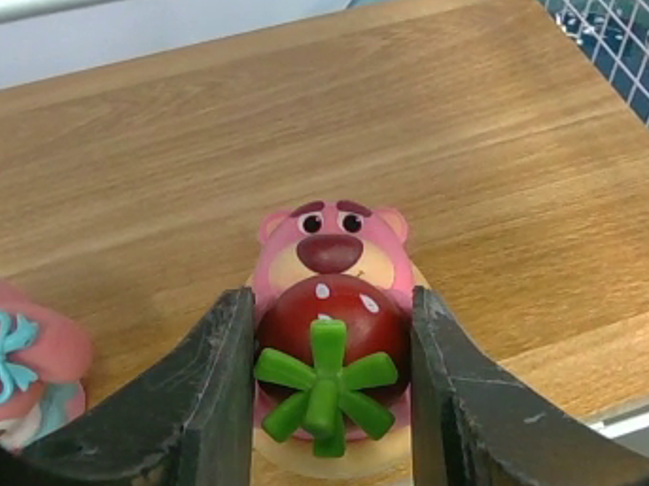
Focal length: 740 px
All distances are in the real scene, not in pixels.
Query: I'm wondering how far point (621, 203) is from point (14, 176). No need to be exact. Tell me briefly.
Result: Best guess: 20 cm.
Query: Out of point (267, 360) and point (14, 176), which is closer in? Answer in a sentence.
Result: Point (267, 360) is the nearer one.
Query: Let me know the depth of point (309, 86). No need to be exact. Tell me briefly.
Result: About 27 cm.
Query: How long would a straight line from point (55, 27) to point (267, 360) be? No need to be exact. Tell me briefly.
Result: Close to 47 cm.
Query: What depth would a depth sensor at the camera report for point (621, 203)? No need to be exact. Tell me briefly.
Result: 23 cm.
